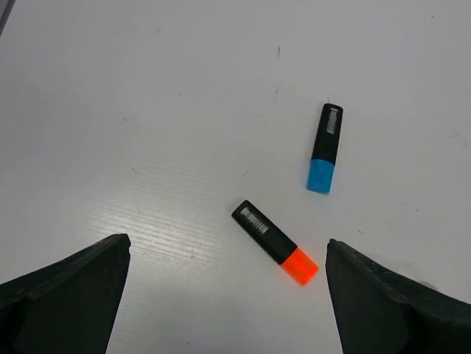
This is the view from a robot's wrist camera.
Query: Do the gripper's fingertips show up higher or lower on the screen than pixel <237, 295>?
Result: Higher
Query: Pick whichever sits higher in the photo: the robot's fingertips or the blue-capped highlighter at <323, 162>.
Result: The blue-capped highlighter at <323, 162>
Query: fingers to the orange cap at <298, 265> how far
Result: About 23.4cm
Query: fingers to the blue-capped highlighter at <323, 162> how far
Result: About 27.1cm
